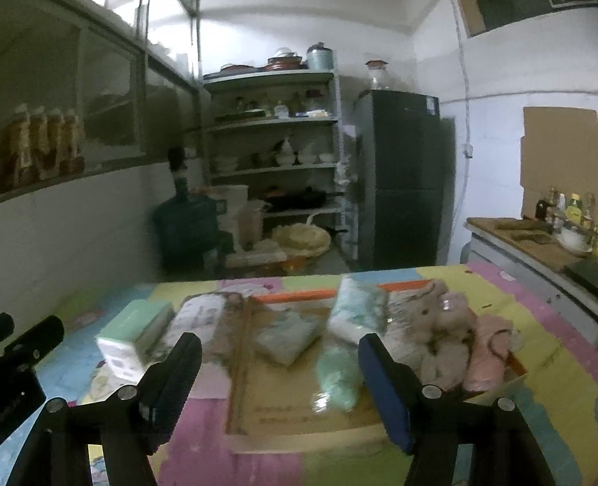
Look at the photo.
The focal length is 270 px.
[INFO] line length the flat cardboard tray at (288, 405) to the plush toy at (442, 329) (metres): 0.169
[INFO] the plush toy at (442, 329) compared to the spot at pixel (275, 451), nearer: spot at pixel (275, 451)
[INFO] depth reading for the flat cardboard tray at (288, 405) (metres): 0.232
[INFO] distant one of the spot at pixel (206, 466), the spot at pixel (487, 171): spot at pixel (487, 171)
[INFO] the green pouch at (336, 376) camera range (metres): 0.225
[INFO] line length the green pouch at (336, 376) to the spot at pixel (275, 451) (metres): 0.088
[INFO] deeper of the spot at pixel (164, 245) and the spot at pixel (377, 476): spot at pixel (164, 245)
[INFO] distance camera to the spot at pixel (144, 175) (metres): 0.942
